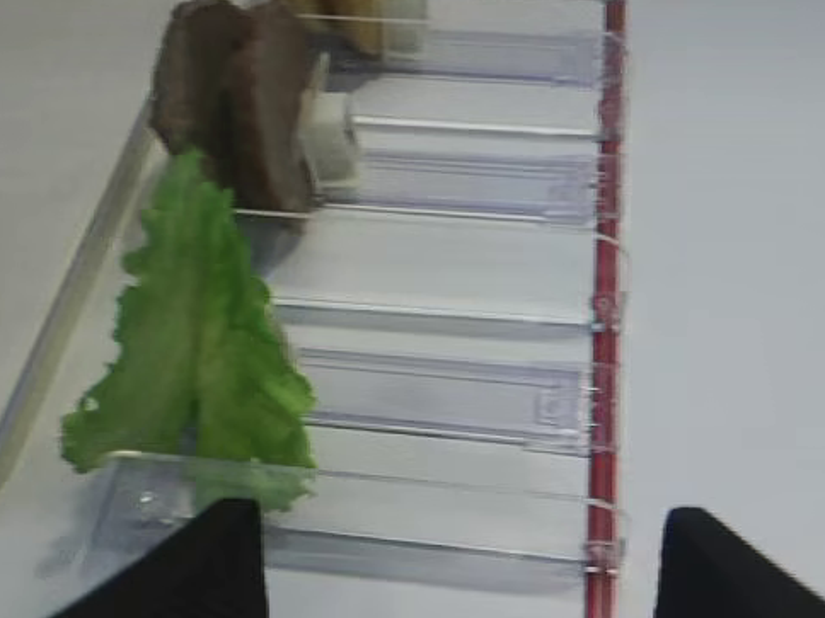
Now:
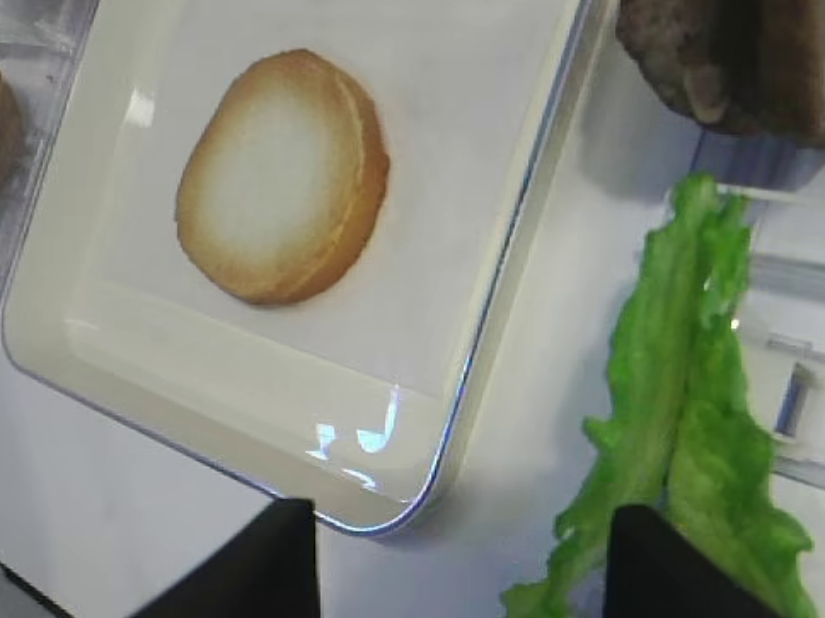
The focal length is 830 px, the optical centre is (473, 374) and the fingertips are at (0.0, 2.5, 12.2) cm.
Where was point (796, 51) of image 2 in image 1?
[250, 131]
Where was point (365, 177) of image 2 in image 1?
out of view
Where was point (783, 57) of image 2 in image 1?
[244, 134]
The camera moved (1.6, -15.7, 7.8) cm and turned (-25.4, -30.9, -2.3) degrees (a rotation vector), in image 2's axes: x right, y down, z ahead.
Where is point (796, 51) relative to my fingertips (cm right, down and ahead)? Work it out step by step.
Match in image 1: (250, 131)
Lens distortion: small
Corrected for the turn = (250, 131) rotated by (25.4, 30.9, 2.3) degrees = (742, -380)
Shift in y = -380 − 51 = -431 px
Pixels from centre = -380 − 374 = -754 px
Depth = (focal length × move down − pixels from centre × move ahead) ÷ shift = (830 × (-15.7) − (-754) × 7.8) ÷ (-431) = (-13031 − (-5881.2)) ÷ (-431) = -7149.8 ÷ (-431) = 16.6 cm
Right of the camera = (x − centre x) × depth ÷ focal length = (796 − 473) × 16.6 ÷ 830 = 6.5 cm
Down from the camera = (y − centre y) × depth ÷ focal length = (51 − 374) × 16.6 ÷ 830 = -6.5 cm
From the fingertips = (right, down, depth) − fingertips = (6.5, -6.5, 16.6) − (0.0, 2.5, 12.2) = (6.5, -9.0, 4.4) cm
Would closing now pinch that exact spot? no
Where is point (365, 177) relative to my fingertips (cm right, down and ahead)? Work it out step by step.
Match in image 1: out of view, so can't triangulate
Estimated depth ≈ 29.7 cm
Right of the camera = (x − centre x) × depth ÷ focal length = (365 − 473) × 29.7 ÷ 830 = -3.9 cm
Down from the camera = (y − centre y) × depth ÷ focal length = (177 − 374) × 29.7 ÷ 830 = -7.0 cm
From the fingertips = (right, down, depth) − fingertips = (-3.9, -7.0, 29.7) − (0.0, 2.5, 12.2) = (-3.9, -9.5, 17.5) cm
Would closing now pinch that exact spot? no
